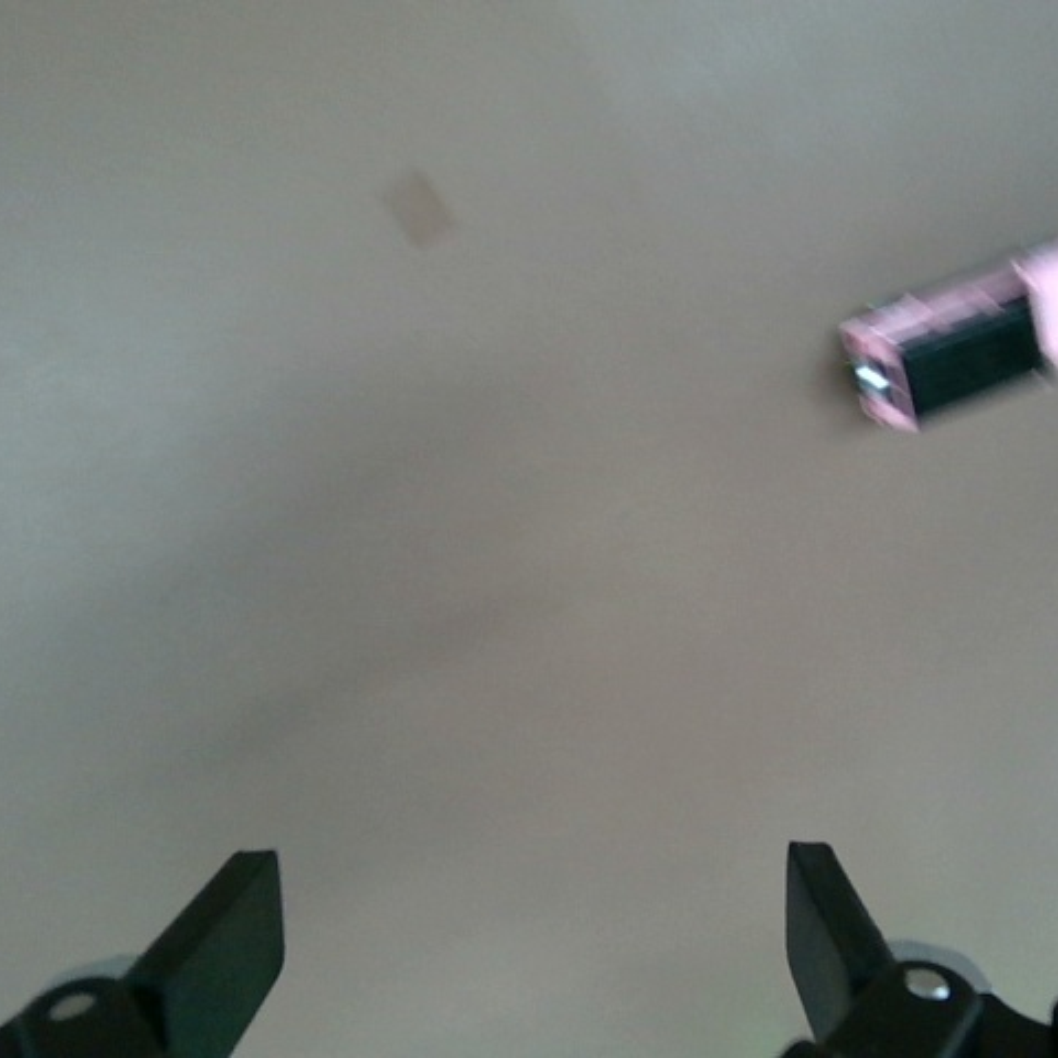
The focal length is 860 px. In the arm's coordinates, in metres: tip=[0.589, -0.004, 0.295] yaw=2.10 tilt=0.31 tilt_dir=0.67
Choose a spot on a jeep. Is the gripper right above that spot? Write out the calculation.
Jeep: at (979, 333)
Spot straight below the gripper: (544, 437)
Gap right in the image: about 0.204 m
Gap up in the image: about 0.054 m
Image right, in the arm's axes = (cos(yaw), sin(yaw)) = (cos(2.10), sin(2.10)) = (-0.505, 0.863)
Image up, in the arm's axes = (-sin(yaw), cos(yaw)) = (-0.863, -0.505)
Move = gap right * image right + gap up * image up = 0.204 * (-0.505, 0.863) + 0.054 * (-0.863, -0.505) = (-0.150, 0.149) m
New position = tip + move = (0.589, -0.004) + (-0.150, 0.149) = (0.439, 0.145) m
Distance to move = sqrt((-0.150)^2 + 0.149^2) = 0.211 m
Lined up (within 0.02 m)? 0.211 >= 0.02, so no
